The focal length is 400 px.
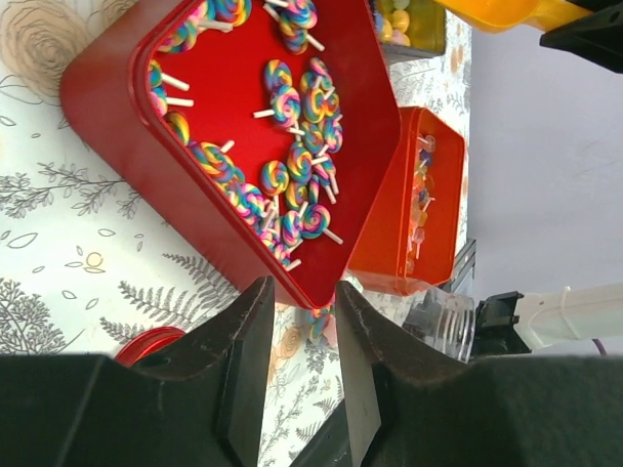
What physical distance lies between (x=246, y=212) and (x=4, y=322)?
13.2 centimetres

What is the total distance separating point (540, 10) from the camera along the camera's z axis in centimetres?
35.9

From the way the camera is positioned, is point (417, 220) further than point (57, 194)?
Yes

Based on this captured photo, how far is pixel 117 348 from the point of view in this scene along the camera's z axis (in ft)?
0.673

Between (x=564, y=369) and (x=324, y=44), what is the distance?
1.025 ft

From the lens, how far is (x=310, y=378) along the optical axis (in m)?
0.368

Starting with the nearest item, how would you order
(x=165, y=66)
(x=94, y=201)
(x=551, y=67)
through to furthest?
1. (x=94, y=201)
2. (x=165, y=66)
3. (x=551, y=67)

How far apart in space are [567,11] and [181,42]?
0.346m

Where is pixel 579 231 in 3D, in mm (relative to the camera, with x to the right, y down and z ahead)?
(507, -3, 757)

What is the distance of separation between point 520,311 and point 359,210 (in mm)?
376

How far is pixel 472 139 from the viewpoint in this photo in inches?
31.59

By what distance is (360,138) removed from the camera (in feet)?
1.129

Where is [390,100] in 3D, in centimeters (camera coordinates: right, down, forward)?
(6.3, -10.6, 32.2)

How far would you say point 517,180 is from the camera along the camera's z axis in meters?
0.785

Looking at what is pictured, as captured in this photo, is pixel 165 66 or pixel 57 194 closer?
pixel 57 194

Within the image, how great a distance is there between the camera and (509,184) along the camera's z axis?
2.608ft

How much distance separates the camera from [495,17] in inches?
14.46

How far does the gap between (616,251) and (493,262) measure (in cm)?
21.6

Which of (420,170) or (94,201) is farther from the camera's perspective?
(420,170)

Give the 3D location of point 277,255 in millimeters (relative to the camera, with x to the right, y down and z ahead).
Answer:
(-24, 15, 281)

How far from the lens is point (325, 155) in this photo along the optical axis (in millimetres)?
328

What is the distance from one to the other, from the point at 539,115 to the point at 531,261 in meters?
0.291

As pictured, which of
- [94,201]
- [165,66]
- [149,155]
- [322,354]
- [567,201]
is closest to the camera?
[149,155]
